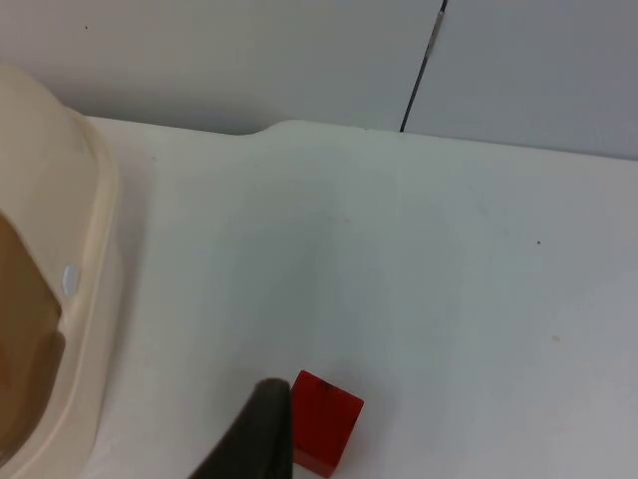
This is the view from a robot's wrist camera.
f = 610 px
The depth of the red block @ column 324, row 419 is 41 centimetres.
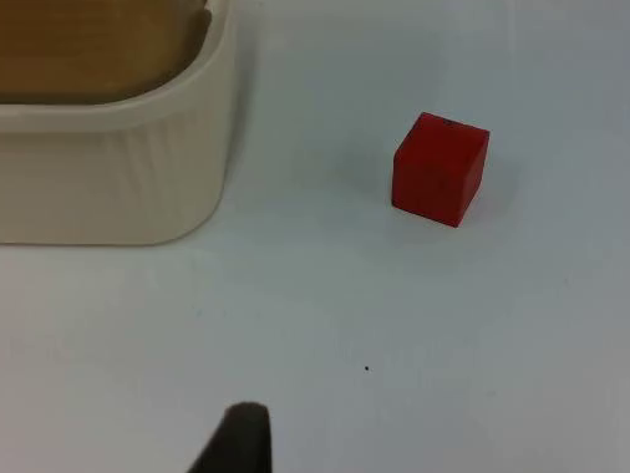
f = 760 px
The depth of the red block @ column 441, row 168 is 49 centimetres.
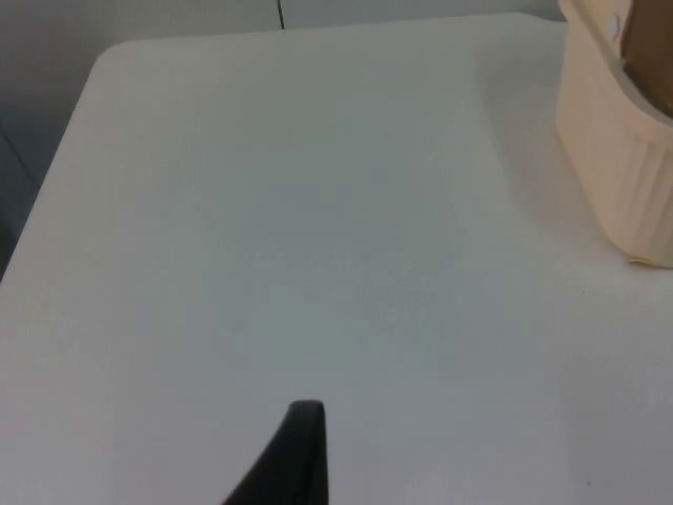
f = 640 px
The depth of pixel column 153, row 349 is 47 centimetres.
